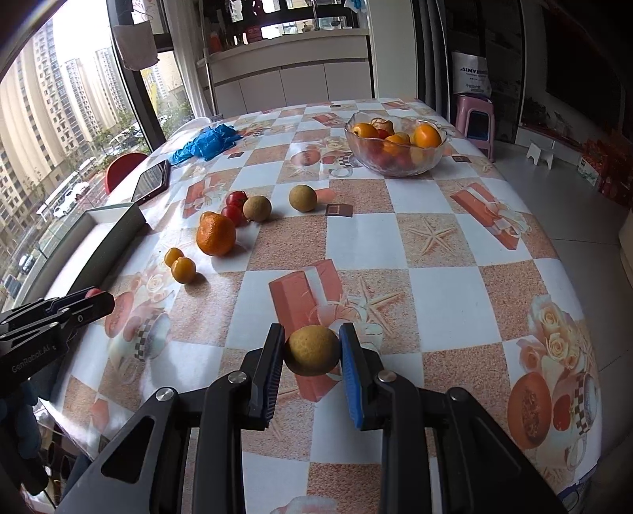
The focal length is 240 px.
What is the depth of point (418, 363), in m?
0.129
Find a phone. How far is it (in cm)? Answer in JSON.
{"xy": [154, 181], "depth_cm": 36.1}
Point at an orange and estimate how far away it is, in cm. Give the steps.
Position in the image: (216, 231)
Edge pixels: (211, 255), (221, 215)
Size in pixels = √((221 − 211)² + (255 − 215)²) = 41 px
True size ≈ 3.5 cm
Distance = focal length × true size / size in pixels = 240 × 3.5 / 41 = 20.5 cm
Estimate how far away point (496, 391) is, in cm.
10.3
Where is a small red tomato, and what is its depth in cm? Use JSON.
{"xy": [236, 211], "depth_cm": 22.9}
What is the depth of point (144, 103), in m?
0.903
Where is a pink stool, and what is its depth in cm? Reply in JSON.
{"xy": [475, 113], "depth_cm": 107.0}
